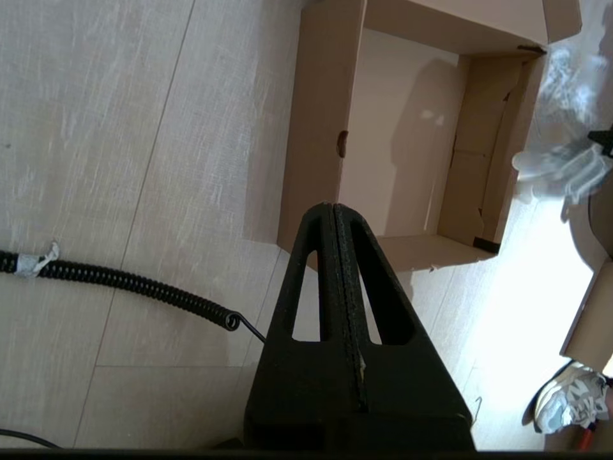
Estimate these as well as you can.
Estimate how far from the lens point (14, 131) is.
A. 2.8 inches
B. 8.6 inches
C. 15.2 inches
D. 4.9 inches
C.
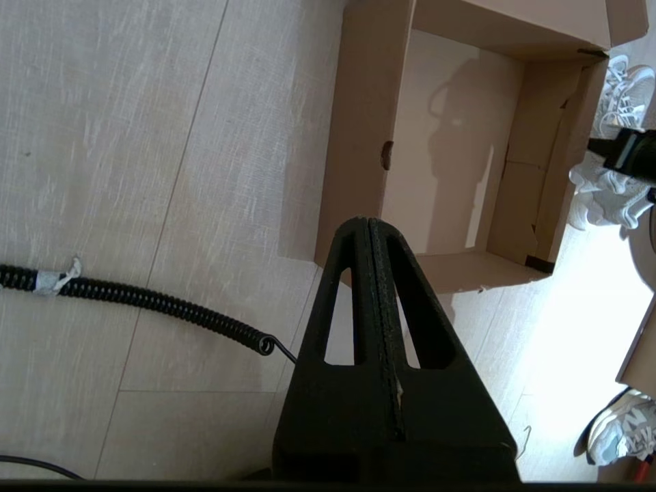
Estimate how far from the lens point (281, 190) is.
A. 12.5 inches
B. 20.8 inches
B.
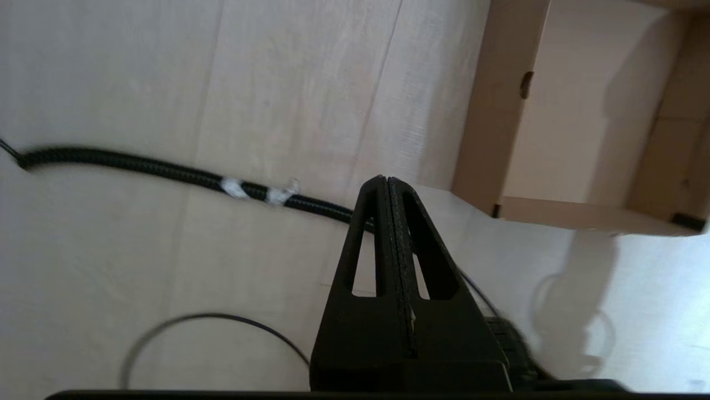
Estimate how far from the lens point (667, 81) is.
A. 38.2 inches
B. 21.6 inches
B.
